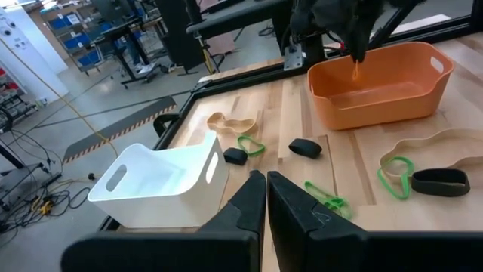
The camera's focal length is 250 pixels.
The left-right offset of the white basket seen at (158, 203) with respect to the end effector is 13 centimetres left.
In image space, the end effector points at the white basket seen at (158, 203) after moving down.
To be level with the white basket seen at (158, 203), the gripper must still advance 18 centimetres.
